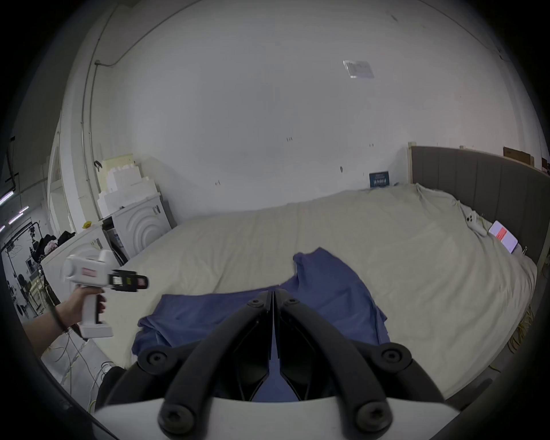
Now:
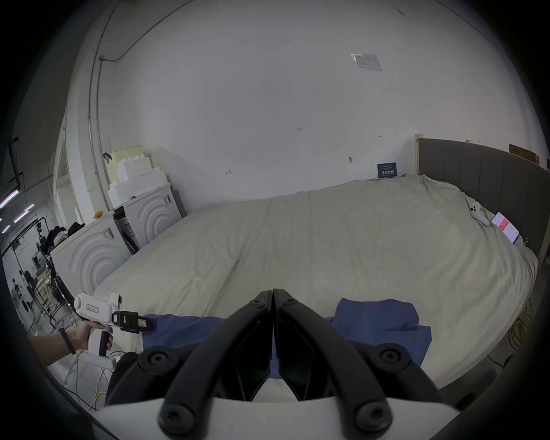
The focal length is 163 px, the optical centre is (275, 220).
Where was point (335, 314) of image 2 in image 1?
hidden
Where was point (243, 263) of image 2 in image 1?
[226, 281]
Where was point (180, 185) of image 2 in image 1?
[170, 195]
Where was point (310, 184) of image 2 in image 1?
[301, 194]
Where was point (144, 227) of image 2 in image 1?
[133, 238]
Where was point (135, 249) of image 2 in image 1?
[124, 260]
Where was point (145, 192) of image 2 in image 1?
[135, 201]
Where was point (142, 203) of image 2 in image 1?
[130, 213]
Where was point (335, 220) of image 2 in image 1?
[323, 234]
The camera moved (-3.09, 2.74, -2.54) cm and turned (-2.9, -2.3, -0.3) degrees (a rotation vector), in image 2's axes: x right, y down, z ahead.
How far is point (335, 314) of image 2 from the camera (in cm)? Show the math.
Same point in image 1: hidden, so can't triangulate
Depth: about 28.6 cm
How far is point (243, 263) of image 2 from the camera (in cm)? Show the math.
Same point in image 1: (226, 281)
Lens distortion: small
Without the rotation = (226, 281) rotated by (2.9, 2.3, 0.3) degrees = (234, 271)
Parallax in x = 234 - 243 = -9 px, too small to triangulate
Depth: about 53.4 cm
